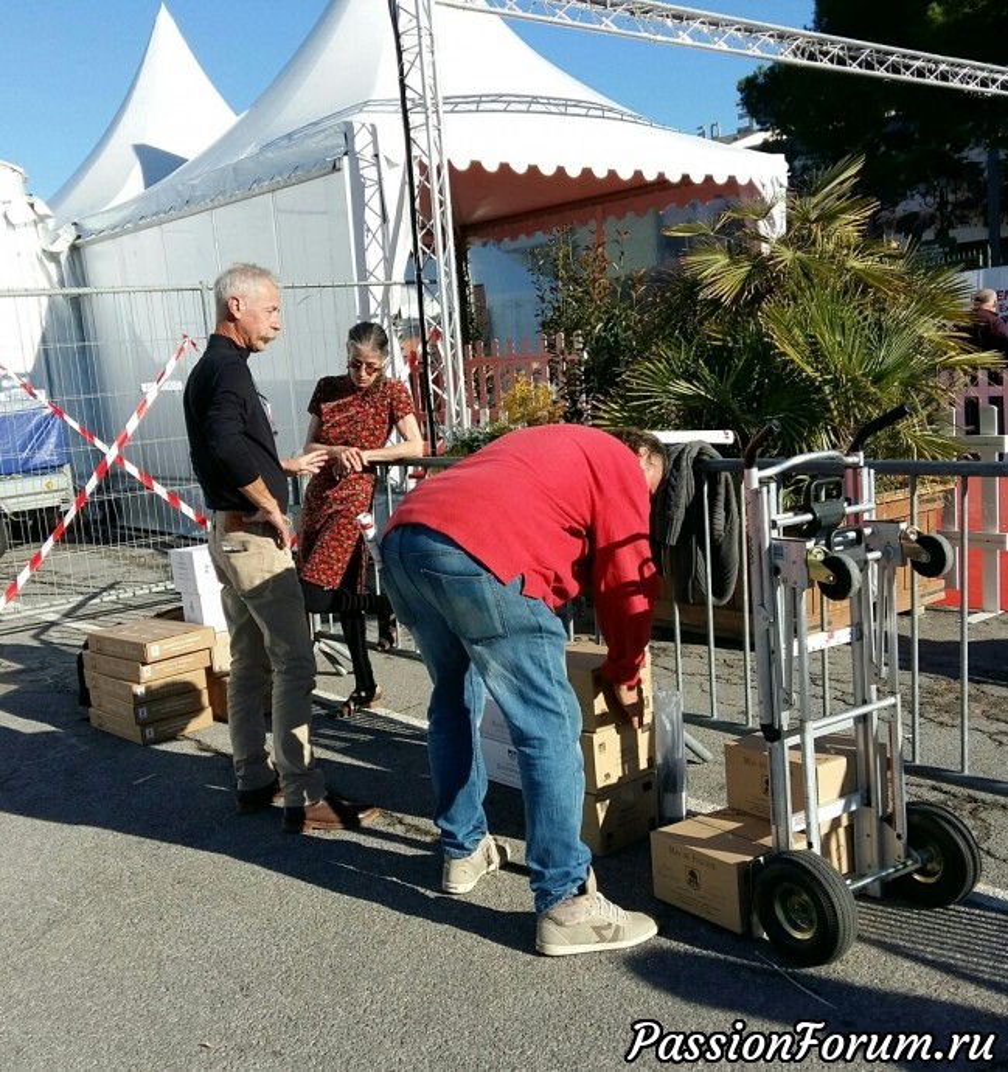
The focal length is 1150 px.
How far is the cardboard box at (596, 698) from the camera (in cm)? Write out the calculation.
Edge pixels: (591, 641), (591, 732)
True size ≈ 30.5 cm
Apparent size = 732 - 641 = 91 px
Depth = focal length · true size / apparent size = 1150 · 30.5 / 91 = 385.4 cm
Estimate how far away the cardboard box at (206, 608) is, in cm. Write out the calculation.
Edge pixels: (182, 611), (224, 611)
True size ≈ 22.6 cm
Apparent size = 224 - 182 = 42 px
Depth = focal length · true size / apparent size = 1150 · 22.6 / 42 = 618.8 cm
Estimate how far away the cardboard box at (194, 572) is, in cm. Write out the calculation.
Edge pixels: (192, 545), (199, 594)
True size ≈ 27.0 cm
Apparent size = √((199 - 192)² + (594 - 545)²) = 49 px
Depth = focal length · true size / apparent size = 1150 · 27.0 / 49 = 633.7 cm
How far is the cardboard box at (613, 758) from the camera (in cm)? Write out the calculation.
Edge pixels: (582, 754), (653, 754)
True size ≈ 24.0 cm
Apparent size = 653 - 582 = 71 px
Depth = focal length · true size / apparent size = 1150 · 24.0 / 71 = 388.7 cm
